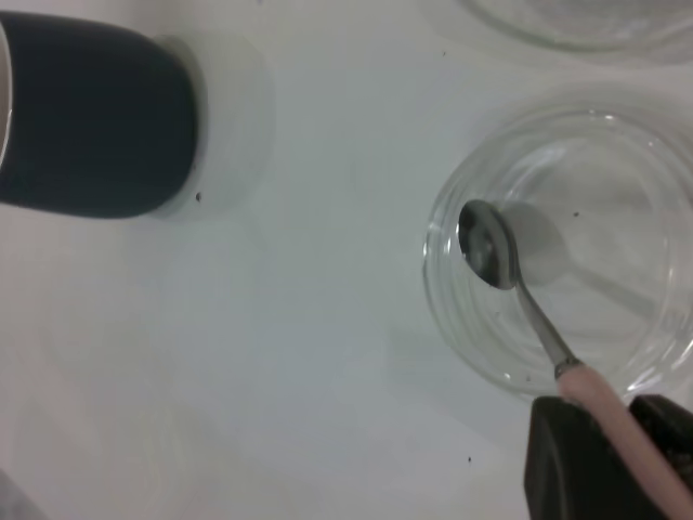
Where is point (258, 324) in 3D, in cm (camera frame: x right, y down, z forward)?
(-3.9, 2.7, 30.6)

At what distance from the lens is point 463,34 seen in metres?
0.229

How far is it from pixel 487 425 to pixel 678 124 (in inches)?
4.38

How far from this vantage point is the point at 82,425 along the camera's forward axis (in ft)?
1.397

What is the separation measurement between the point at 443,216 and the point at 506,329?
0.154 feet

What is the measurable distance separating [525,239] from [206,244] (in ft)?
0.571

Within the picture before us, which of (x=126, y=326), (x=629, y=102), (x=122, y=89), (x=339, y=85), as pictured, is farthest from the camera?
(x=126, y=326)

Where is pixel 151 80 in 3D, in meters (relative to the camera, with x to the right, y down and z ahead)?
(-0.089, -0.087, 0.311)

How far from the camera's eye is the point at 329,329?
276 millimetres

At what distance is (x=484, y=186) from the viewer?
22.5 centimetres

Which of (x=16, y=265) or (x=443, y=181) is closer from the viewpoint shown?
(x=443, y=181)

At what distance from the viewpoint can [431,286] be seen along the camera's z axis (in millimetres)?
240

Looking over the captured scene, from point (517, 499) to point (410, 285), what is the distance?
0.082 meters

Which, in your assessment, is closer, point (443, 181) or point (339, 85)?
point (443, 181)

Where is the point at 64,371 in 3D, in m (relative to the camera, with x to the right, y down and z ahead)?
(-0.184, 0.070, 0.441)

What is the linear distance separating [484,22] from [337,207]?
90 mm

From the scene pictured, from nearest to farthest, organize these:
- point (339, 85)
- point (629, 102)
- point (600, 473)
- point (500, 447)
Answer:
point (600, 473)
point (629, 102)
point (500, 447)
point (339, 85)

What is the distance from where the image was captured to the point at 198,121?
0.332 metres

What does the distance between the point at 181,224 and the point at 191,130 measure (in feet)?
0.164

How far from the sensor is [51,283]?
0.450 meters

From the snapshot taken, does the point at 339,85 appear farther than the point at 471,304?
Yes

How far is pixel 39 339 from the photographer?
46.6cm

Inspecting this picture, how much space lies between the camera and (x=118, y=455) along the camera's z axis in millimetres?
397
